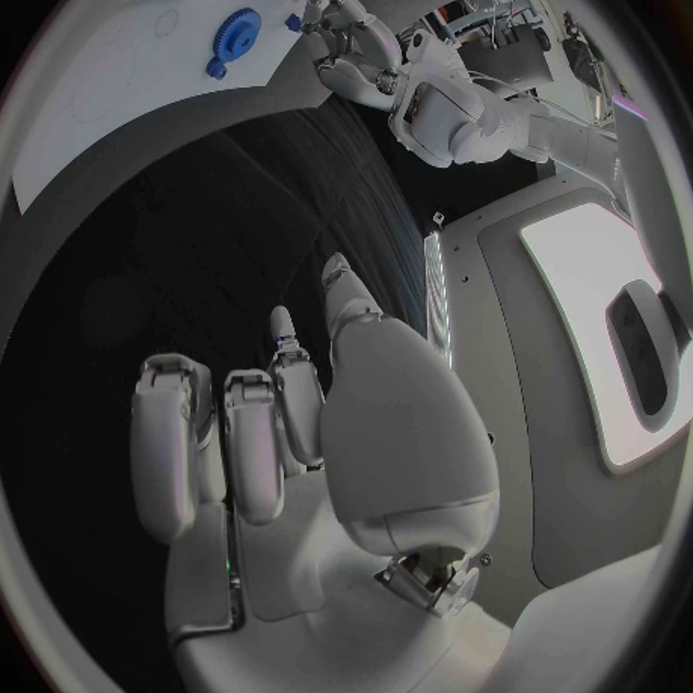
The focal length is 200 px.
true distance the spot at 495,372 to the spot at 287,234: 157.5 centimetres
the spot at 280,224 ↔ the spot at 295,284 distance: 20.4 centimetres
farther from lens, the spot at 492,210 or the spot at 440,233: the spot at 440,233
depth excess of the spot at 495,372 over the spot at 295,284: 60.8 centimetres
